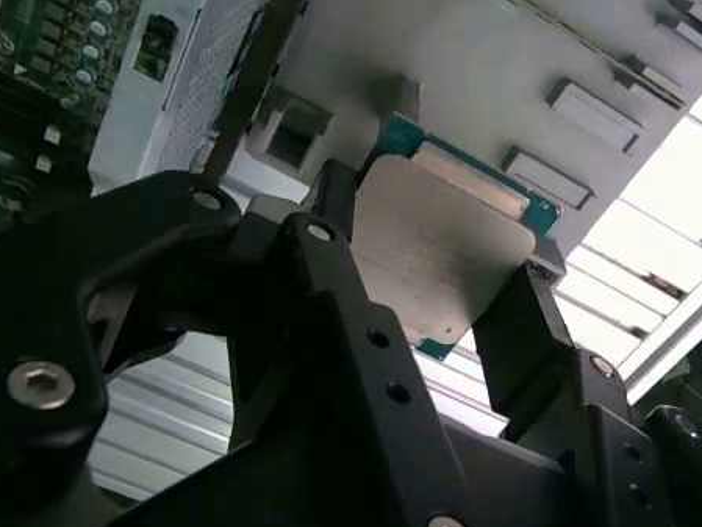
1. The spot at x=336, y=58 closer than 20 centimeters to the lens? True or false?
false
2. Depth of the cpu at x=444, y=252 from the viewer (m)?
The cpu at x=444, y=252 lies at roughly 0.141 meters from the camera.
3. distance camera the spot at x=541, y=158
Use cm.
The camera is separated from the spot at x=541, y=158 by 37.0 centimeters.
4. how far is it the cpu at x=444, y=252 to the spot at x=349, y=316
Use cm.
The straight-line distance between the cpu at x=444, y=252 and the spot at x=349, y=316 is 5.9 centimeters.
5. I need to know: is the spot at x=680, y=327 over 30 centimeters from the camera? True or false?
true
